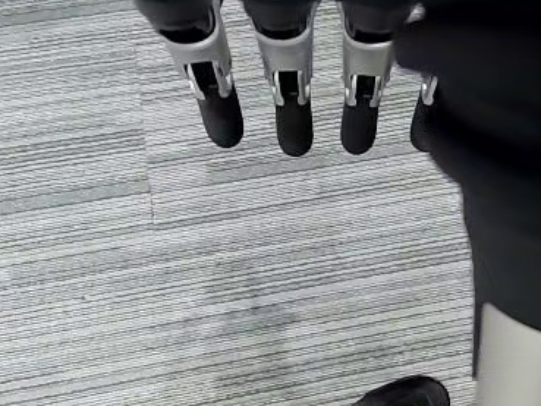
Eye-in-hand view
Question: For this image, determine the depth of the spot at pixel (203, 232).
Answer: It's 24.9 inches away.

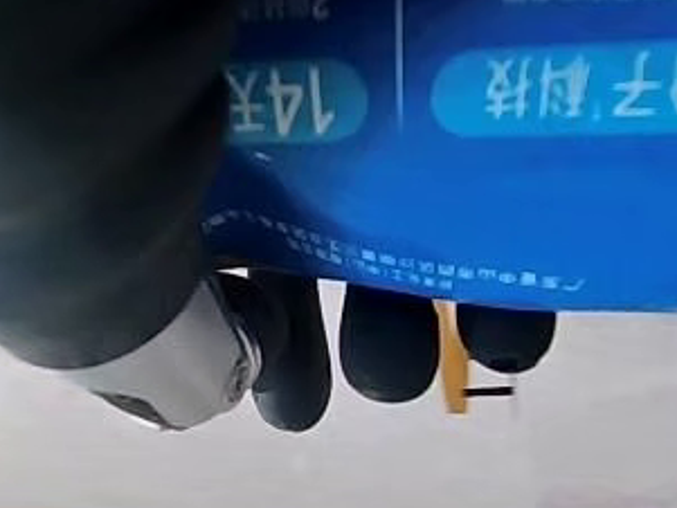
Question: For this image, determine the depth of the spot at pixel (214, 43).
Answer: It's 2.7 inches away.

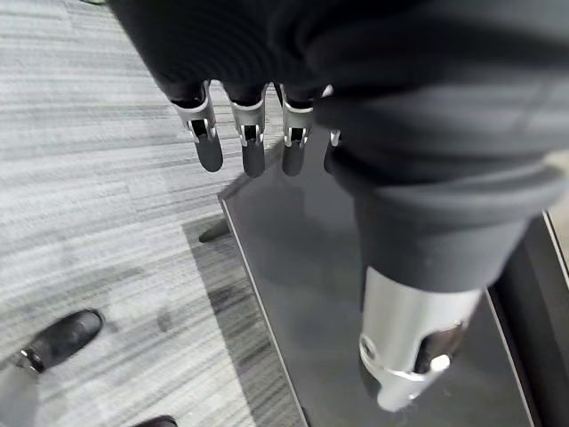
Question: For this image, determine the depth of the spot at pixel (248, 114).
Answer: It's 5.8 inches away.

